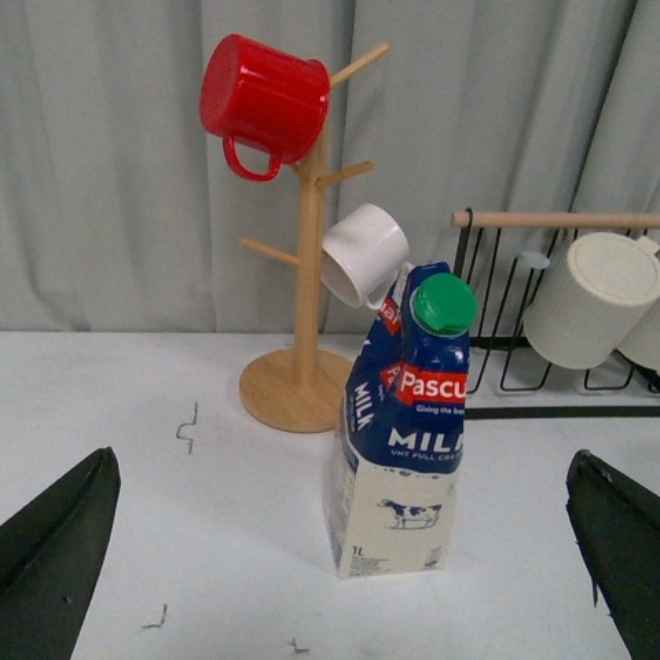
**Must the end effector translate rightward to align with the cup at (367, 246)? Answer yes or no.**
yes

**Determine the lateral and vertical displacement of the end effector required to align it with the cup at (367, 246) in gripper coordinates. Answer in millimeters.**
63 to the right; 96 down

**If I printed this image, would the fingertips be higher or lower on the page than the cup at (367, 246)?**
lower

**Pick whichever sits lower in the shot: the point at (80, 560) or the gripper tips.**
the point at (80, 560)

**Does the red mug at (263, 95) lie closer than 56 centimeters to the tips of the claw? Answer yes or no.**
yes

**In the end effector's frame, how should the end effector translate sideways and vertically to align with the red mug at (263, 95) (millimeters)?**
21 to the left; 29 up

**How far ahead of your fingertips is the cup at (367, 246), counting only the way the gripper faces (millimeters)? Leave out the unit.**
365

